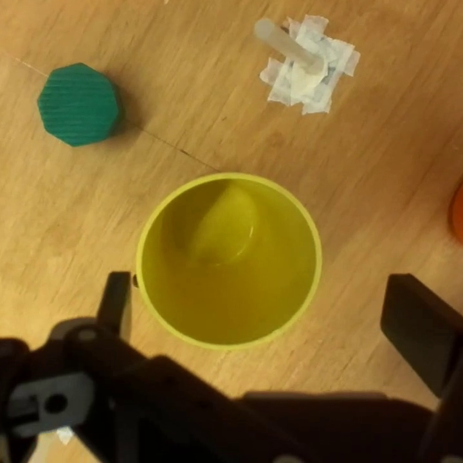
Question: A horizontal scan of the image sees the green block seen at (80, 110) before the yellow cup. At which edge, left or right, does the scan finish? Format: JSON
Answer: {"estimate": "right"}

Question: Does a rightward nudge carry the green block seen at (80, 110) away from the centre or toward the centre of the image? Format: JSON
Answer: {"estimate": "toward the centre"}

